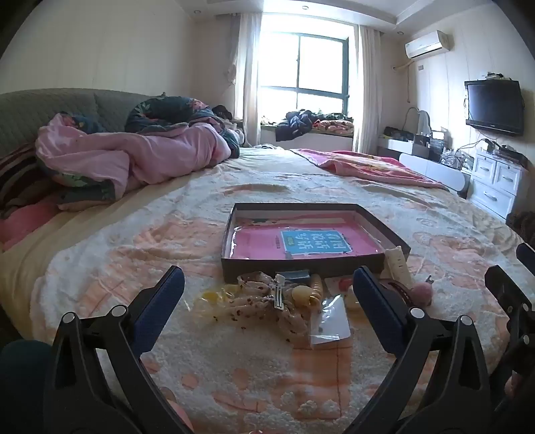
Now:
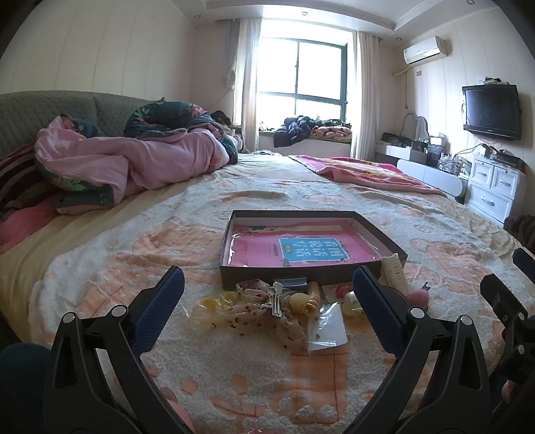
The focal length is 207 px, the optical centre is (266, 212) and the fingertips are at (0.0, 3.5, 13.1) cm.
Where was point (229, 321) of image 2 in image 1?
[231, 314]
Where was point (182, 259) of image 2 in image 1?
[183, 252]
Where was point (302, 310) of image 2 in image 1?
[304, 303]
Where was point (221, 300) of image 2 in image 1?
[222, 294]
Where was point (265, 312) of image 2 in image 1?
[267, 304]
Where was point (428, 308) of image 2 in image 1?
[432, 303]
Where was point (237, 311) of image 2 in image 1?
[239, 304]
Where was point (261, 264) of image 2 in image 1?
[264, 257]
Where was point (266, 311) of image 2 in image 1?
[268, 304]
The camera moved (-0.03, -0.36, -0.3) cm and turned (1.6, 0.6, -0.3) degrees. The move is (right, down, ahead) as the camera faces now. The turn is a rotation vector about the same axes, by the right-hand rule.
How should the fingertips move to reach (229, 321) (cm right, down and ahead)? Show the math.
Same point in image 1: (231, 314)
Lens distortion: too large to triangulate
Depth ≈ 19.1 cm
Right of the camera ≈ -3.8 cm
Down from the camera ≈ 11.3 cm
From the fingertips = (right, down, depth) − fingertips = (-3.8, 11.3, 19.1) − (0.0, 3.5, 13.1) = (-3.8, 7.8, 6.0) cm
Between the fingers? no
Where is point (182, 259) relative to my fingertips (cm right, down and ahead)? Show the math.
Same point in image 1: (183, 252)
Lens distortion: small
With the camera's turn undone = (183, 252) rotated by (-1.6, -0.6, 0.3) degrees = (180, 258)
Shift in x = 180 − 182 = -2 px, too small to triangulate
Depth ≈ 32.3 cm
Right of the camera ≈ -14.3 cm
Down from the camera ≈ 7.9 cm
From the fingertips = (right, down, depth) − fingertips = (-14.3, 7.9, 32.3) − (0.0, 3.5, 13.1) = (-14.3, 4.4, 19.2) cm
Between the fingers? no
